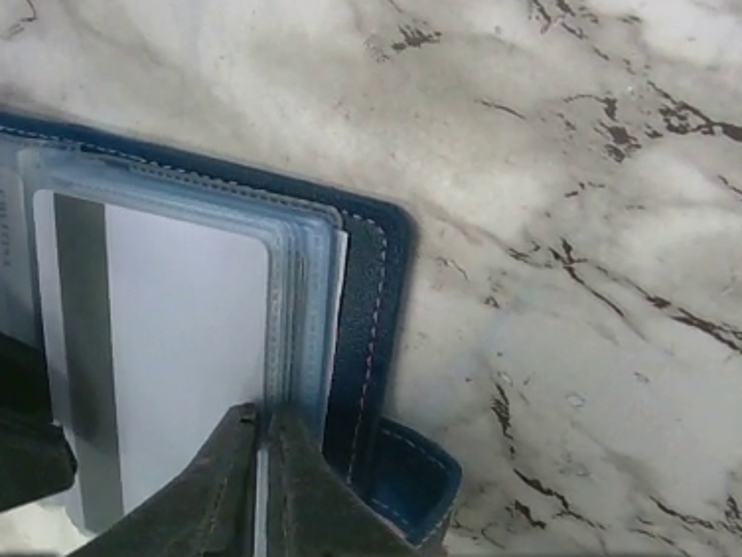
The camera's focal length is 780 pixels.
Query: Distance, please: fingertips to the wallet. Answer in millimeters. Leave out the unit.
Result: 32
